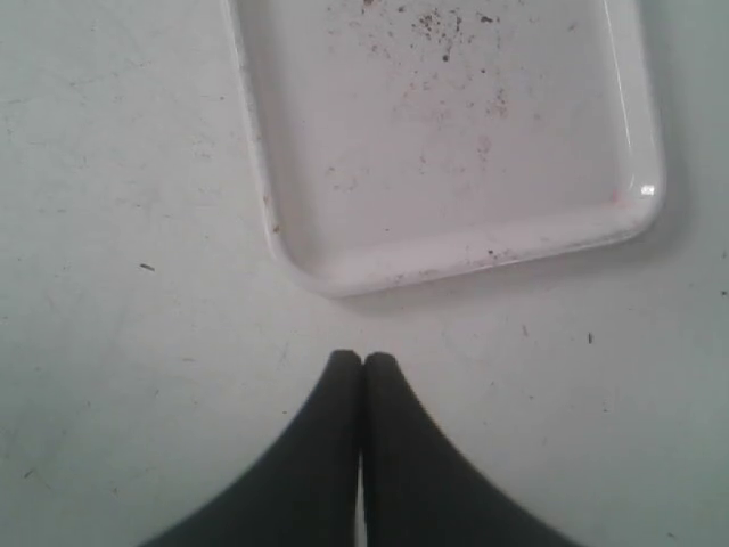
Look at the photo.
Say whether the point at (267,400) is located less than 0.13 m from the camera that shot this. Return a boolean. False
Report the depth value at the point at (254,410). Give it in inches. 9.9 in
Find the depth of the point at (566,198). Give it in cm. 27.3 cm
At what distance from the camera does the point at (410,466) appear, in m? 0.076 m
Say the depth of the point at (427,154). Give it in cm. 26.2 cm
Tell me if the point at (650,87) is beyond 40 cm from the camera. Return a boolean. False
